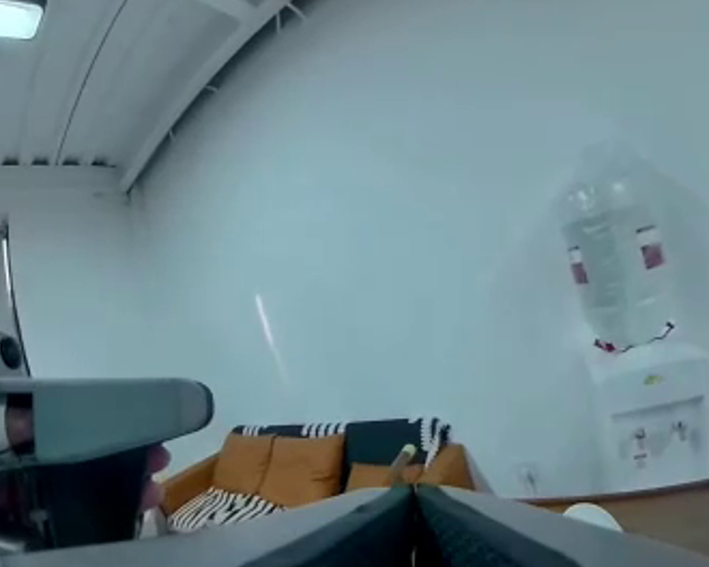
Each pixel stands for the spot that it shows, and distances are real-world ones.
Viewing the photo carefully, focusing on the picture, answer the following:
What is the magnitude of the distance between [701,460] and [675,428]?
0.457ft

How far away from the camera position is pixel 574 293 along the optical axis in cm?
88.6

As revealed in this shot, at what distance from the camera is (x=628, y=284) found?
1.990 ft

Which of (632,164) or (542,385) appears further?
(542,385)

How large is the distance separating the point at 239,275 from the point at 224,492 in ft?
4.072

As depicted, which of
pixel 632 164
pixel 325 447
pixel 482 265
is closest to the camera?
pixel 632 164

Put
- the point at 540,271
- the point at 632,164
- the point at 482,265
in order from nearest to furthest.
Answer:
1. the point at 632,164
2. the point at 540,271
3. the point at 482,265

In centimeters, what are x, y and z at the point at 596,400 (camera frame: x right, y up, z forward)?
(58.0, -27.5, 61.4)

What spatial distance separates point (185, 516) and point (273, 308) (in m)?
1.264

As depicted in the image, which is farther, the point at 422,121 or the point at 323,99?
the point at 323,99

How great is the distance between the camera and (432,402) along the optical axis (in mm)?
1221

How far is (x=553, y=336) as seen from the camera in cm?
93.2

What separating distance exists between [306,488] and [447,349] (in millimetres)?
884

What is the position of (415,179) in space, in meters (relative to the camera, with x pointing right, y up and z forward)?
(0.222, 0.398, 1.201)

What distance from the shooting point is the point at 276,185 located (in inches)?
64.82

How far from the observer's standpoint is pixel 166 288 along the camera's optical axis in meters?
2.458

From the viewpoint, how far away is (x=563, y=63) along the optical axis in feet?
2.778

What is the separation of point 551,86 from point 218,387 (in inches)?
96.14

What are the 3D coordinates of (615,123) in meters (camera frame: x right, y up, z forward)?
(0.776, 0.532, 0.772)

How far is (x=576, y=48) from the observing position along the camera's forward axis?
32.05 inches

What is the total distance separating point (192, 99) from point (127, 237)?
4.434 ft

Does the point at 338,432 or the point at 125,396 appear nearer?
the point at 125,396

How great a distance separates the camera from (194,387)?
0.487ft
